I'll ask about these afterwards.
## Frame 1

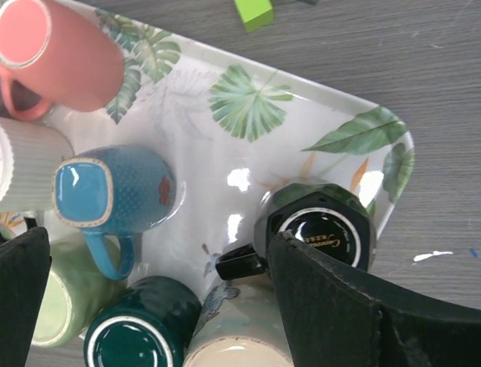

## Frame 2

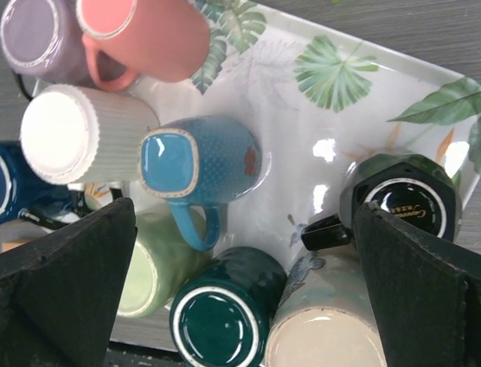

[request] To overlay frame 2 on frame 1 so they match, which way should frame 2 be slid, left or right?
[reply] left
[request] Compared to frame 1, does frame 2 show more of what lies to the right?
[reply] no
